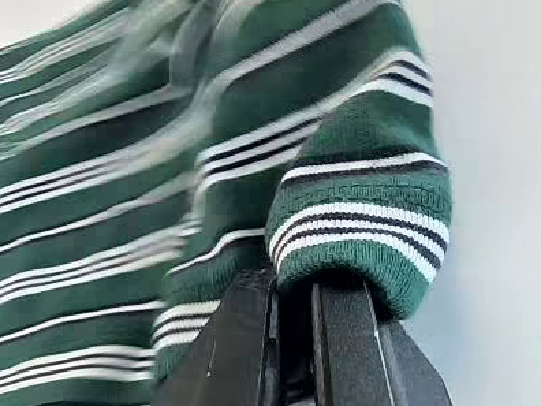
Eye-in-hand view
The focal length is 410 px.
Operator: How much distance lies between the surface at x=172, y=146 and the surface at x=284, y=2, point to point?
Robot: 89 millimetres
Operator: How far into the scene is the surface at x=171, y=95, counting from the camera?
Robot: 214 millimetres
Operator: From where this photo was taken, how far away is the surface at x=58, y=67?
Robot: 278 millimetres
Operator: Compute the depth of the surface at x=284, y=2 in camera coordinates.
Robot: 138 millimetres
Operator: How far is the surface at x=291, y=234 from me, looking through this camera?
Robot: 80 millimetres
